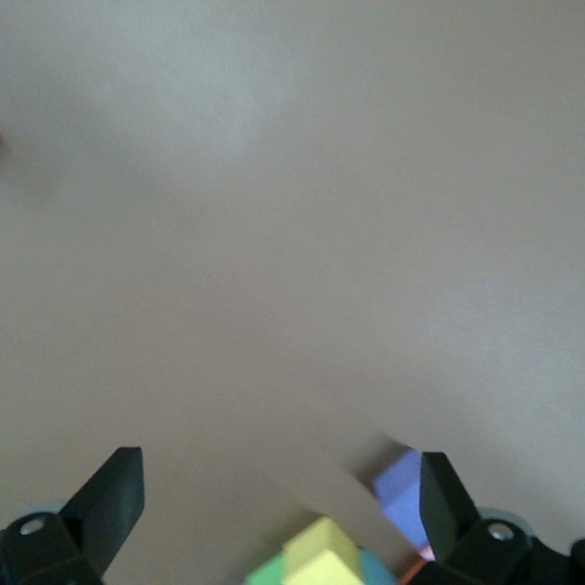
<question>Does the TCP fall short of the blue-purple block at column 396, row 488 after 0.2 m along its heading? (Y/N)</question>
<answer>Y</answer>
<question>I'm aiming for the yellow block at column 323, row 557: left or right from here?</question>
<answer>Right!</answer>
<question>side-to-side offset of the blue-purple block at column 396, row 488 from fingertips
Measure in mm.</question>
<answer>99 mm right or so.</answer>
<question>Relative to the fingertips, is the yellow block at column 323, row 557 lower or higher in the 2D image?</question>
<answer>The yellow block at column 323, row 557 is lower in the 2D image.</answer>
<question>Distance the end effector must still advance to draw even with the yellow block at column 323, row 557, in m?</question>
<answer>0.306 m.</answer>
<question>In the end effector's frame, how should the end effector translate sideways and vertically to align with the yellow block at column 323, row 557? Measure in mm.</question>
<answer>Move 22 mm right and 237 mm down.</answer>
